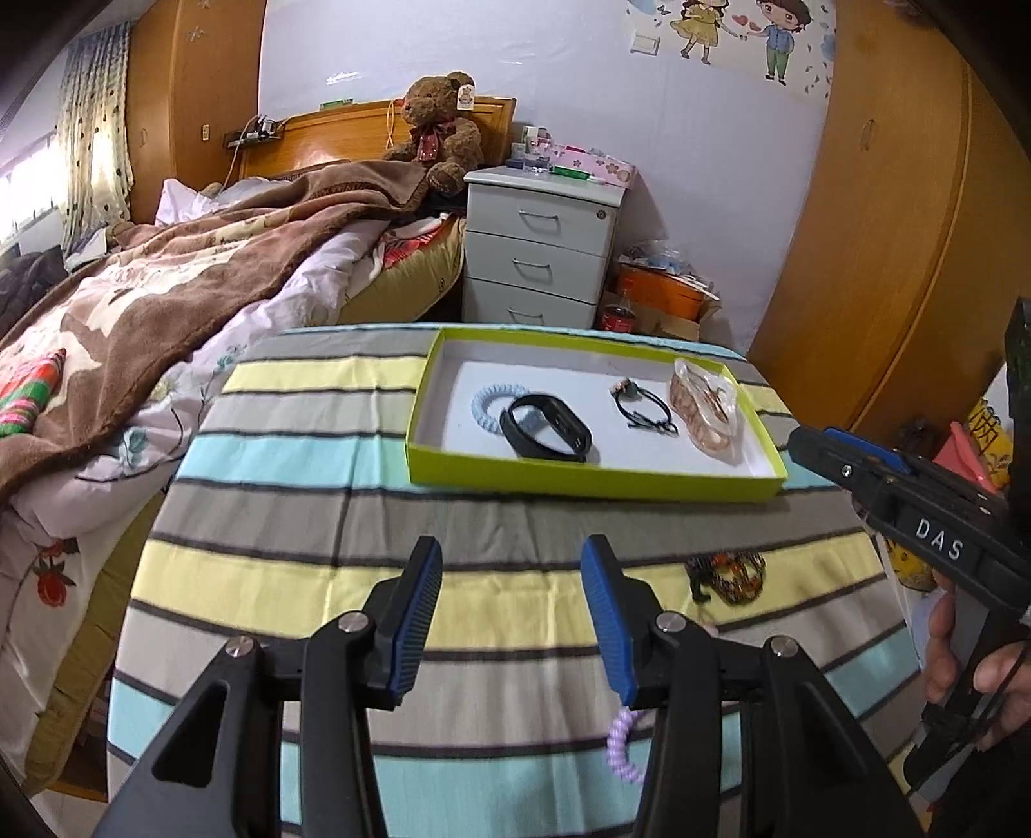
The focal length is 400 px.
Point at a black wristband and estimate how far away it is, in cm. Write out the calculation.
Pixel: (556, 411)
Edge pixels: (499, 422), (589, 430)
Span in pixels = √((589 - 499)² + (430 - 422)²) = 90 px
True span ≈ 6.4 cm
Depth = focal length × true span / span in pixels = 400 × 6.4 / 90 = 28.4 cm
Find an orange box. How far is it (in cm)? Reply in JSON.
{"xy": [653, 289], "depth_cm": 112.9}
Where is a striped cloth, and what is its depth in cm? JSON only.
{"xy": [291, 505], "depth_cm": 22.7}
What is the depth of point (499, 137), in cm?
104.9
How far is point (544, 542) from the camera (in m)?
0.233
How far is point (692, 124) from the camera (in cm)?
89.7
